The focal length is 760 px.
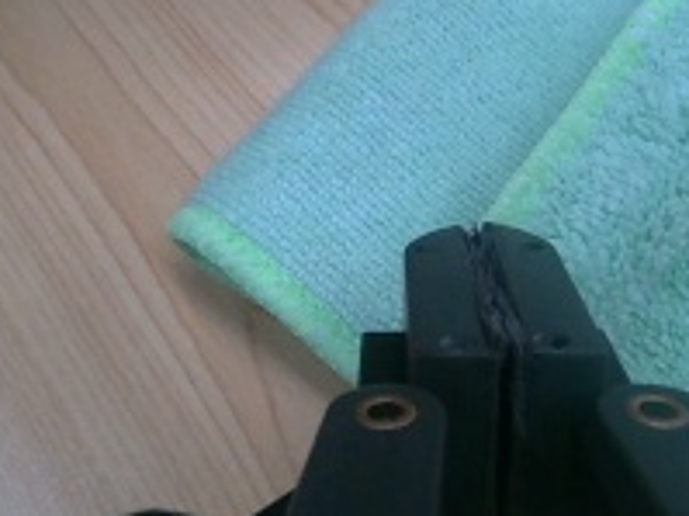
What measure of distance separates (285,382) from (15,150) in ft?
0.284

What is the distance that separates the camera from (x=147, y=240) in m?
0.163

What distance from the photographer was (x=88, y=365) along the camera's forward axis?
0.153 m

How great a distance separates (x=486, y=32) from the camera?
17.2cm

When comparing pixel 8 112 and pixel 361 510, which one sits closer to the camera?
pixel 361 510

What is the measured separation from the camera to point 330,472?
0.063 m

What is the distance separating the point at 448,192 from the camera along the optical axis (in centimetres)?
15.3

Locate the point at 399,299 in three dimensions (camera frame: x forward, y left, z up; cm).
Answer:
(13.1, -1.0, -0.7)

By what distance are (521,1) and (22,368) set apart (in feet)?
0.444

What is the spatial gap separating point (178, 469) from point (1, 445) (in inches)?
1.37

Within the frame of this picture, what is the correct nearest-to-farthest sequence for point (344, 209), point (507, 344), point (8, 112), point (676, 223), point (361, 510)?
point (361, 510), point (507, 344), point (676, 223), point (344, 209), point (8, 112)

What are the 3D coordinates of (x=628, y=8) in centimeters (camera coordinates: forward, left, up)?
(17.2, -6.7, 5.9)

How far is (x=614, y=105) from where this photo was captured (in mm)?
138

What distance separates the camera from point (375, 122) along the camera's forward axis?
16.1 centimetres

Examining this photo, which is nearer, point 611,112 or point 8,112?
point 611,112

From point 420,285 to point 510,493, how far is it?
26 millimetres

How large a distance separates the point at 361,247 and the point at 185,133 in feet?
0.186

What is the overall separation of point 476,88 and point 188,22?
75 mm

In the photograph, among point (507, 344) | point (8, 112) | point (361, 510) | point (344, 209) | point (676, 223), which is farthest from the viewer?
point (8, 112)

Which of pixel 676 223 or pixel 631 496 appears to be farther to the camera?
pixel 676 223

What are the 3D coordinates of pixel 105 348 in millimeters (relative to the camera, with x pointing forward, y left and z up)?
(154, 47, -18)

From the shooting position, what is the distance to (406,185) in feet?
0.505

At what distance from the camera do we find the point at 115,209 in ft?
0.550
